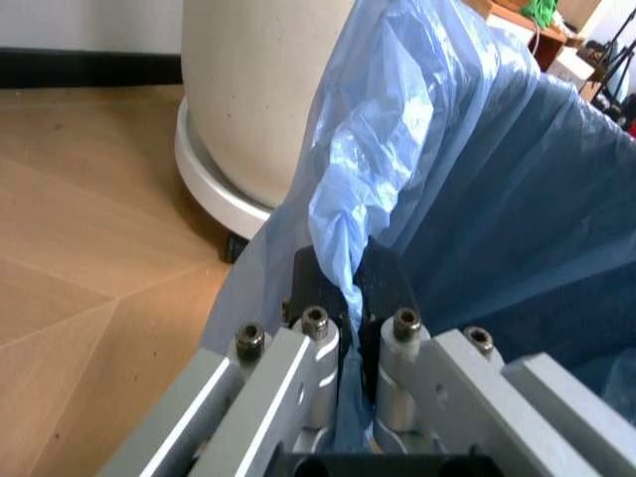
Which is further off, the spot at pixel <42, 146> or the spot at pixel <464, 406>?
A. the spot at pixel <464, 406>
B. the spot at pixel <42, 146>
B

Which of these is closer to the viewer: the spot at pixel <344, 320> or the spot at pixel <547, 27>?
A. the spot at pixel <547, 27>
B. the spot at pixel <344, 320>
B

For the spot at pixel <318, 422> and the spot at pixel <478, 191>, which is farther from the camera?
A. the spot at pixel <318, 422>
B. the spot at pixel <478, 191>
B

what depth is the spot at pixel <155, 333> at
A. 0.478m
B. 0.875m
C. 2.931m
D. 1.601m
A

